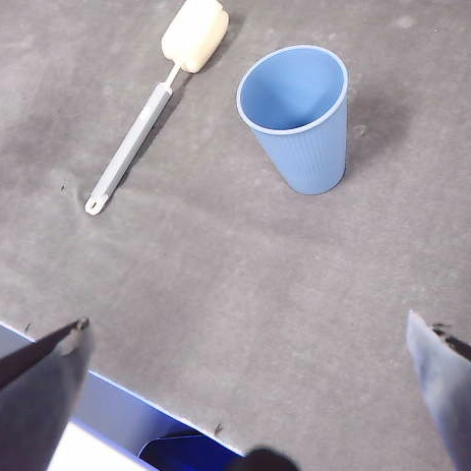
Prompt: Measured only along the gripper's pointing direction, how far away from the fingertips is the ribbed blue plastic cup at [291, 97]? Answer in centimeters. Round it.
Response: About 29 centimeters, forward only.

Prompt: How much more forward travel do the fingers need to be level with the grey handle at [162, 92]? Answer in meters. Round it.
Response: Roughly 0.42 meters ahead of the tips.

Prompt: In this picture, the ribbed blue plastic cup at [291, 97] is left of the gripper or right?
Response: Right, judging by the image.

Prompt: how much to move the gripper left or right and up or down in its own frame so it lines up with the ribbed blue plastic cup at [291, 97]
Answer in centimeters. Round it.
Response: Go 3 centimeters to the right and 5 centimeters up.

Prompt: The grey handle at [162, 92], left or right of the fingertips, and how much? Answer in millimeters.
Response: 102 millimeters to the left, roughly.

